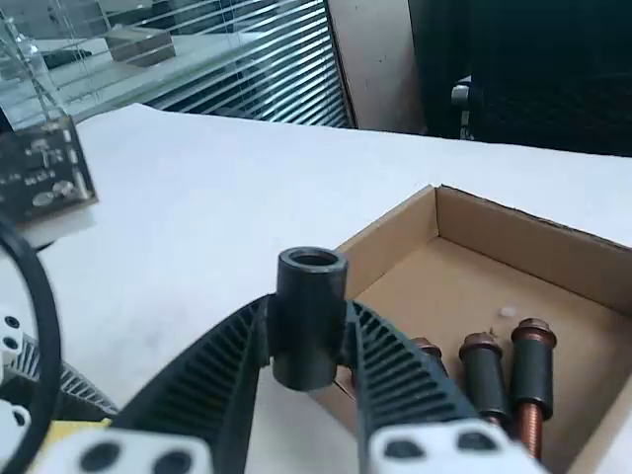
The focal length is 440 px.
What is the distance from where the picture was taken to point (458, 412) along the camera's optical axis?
0.277ft

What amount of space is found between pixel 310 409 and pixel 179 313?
0.134 metres

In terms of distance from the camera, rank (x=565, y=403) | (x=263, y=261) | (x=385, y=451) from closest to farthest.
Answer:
(x=385, y=451), (x=565, y=403), (x=263, y=261)

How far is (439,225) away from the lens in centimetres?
34.6

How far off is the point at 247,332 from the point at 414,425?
0.159 feet

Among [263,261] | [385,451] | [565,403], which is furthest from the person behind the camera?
[263,261]

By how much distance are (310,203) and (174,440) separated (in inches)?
13.72

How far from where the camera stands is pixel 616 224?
0.335 meters

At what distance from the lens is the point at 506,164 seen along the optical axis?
16.63 inches

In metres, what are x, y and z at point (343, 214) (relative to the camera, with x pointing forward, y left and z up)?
(0.396, -0.013, 0.020)

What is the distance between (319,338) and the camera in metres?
0.123

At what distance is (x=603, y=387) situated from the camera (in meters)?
0.236

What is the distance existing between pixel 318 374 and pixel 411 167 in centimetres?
34.2

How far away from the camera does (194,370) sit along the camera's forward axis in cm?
9.6

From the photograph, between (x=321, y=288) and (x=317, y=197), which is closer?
(x=321, y=288)

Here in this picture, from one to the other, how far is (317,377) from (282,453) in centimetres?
13.2

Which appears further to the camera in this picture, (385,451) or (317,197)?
(317,197)

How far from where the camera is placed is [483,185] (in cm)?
39.9

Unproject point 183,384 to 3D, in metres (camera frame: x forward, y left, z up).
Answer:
(0.092, 0.030, -0.030)

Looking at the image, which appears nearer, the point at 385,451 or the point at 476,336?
the point at 385,451

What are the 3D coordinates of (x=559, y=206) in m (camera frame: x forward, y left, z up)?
(0.360, -0.186, 0.024)

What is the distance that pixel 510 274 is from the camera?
0.309 m

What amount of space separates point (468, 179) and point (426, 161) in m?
0.054
